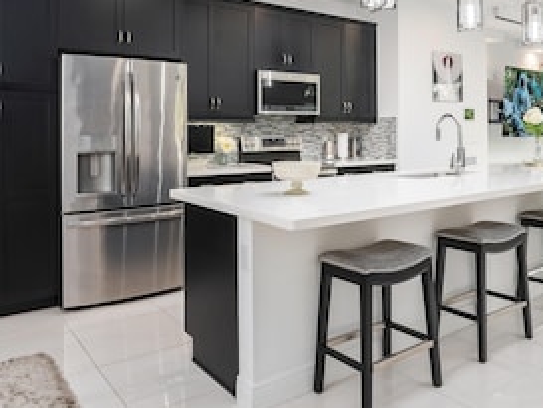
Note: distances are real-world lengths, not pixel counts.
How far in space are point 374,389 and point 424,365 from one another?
370 millimetres

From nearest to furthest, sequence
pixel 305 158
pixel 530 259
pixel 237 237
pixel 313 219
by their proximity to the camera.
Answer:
pixel 313 219 < pixel 237 237 < pixel 530 259 < pixel 305 158

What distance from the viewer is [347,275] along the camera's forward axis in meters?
2.28

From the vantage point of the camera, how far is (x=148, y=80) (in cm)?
390

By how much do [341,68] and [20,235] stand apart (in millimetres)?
3353

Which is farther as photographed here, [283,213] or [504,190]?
[504,190]

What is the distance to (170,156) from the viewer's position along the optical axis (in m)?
4.06

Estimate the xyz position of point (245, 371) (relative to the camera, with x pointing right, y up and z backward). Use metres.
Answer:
(-0.09, -0.71, -2.42)

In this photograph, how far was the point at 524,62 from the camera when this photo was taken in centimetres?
737

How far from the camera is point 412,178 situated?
3.33 metres

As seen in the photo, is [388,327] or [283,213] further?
[388,327]

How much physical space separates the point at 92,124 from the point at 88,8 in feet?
2.79

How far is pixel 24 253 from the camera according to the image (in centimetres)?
379

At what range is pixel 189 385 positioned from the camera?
2715 mm

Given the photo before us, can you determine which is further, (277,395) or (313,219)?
(277,395)

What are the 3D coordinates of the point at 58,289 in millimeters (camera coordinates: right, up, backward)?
(-1459, -563, -3934)

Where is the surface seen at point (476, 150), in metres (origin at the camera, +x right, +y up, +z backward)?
(2.51, 0.67, -6.10)

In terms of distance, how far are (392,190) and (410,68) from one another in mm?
3189

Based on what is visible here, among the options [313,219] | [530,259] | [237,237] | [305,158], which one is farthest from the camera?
[305,158]

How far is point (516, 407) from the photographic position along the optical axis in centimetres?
233

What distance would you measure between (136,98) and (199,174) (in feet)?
2.60

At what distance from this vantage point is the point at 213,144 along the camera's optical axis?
483 cm

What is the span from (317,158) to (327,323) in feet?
10.8
